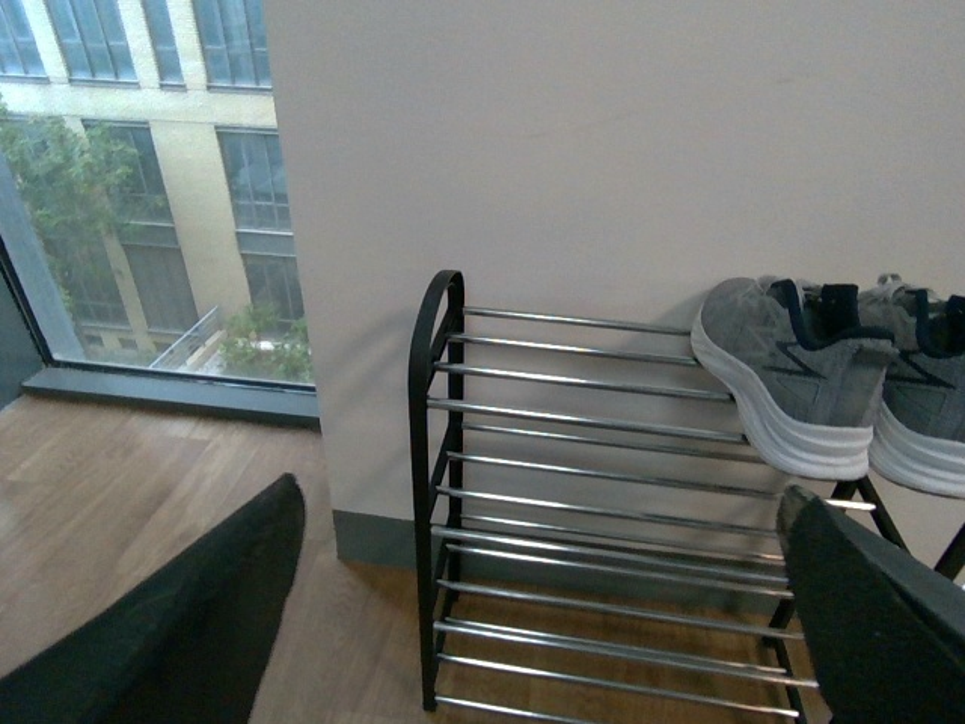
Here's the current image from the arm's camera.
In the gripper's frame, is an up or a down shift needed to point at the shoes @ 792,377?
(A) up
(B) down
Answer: (B)
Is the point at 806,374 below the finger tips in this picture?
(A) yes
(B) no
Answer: (B)
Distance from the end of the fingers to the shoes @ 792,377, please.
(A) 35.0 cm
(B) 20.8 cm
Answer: (A)
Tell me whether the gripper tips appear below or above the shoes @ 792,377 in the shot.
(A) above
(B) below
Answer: (B)
